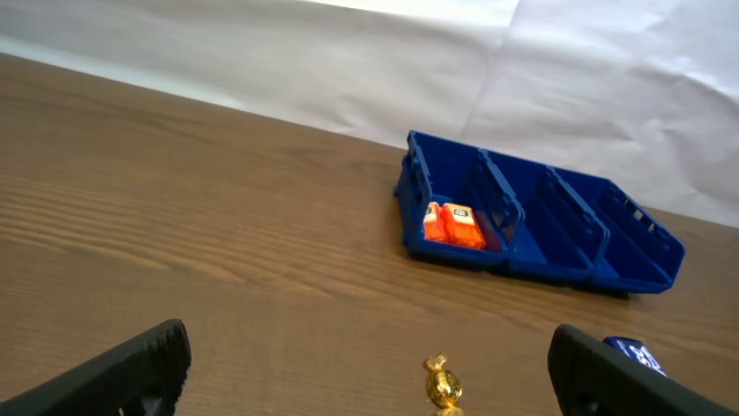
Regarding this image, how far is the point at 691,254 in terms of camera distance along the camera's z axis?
57.9 cm

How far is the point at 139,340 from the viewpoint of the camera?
0.277 ft

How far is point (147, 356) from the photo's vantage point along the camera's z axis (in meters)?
0.08

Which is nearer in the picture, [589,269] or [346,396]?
[346,396]

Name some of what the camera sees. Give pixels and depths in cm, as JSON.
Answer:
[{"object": "white sheet", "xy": [345, 58], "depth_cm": 54.8}]

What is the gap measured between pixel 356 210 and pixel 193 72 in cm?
35.4

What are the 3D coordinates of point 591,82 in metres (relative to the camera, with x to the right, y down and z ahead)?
(0.350, -0.192, 0.564)

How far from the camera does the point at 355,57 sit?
546 millimetres

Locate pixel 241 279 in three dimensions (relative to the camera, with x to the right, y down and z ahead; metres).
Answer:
(-0.101, 0.059, 0.316)

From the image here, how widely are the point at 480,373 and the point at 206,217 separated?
0.29 meters

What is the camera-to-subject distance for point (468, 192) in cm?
47.2

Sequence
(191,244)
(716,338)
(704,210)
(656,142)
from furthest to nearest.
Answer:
1. (704,210)
2. (656,142)
3. (716,338)
4. (191,244)

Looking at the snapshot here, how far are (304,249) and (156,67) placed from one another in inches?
16.34

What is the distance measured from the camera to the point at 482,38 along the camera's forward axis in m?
0.53

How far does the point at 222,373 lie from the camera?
246 mm

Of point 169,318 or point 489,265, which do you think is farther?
point 489,265

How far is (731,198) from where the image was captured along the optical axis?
2.281 ft

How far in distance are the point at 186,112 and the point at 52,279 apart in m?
0.33
